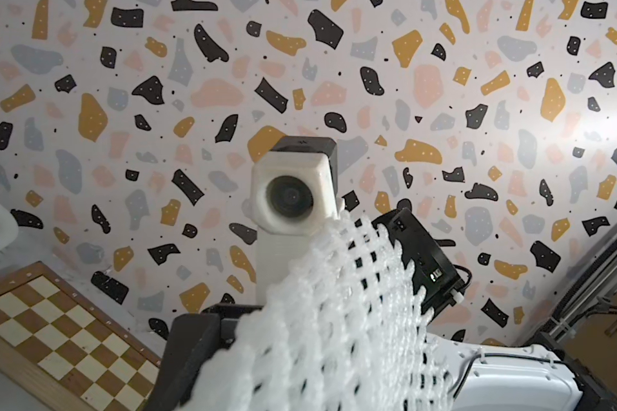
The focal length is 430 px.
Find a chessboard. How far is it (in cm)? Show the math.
Pixel: (26, 321)
Edges: (25, 389), (90, 303)
Size in the image = √((90 − 25)² + (389 − 303)²) = 108 px
Real size ≈ 11.1 cm
Depth = focal length × real size / size in the image = 430 × 11.1 / 108 = 44.2 cm
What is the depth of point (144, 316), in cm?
67.5
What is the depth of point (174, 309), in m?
0.680
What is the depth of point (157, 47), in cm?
61.7
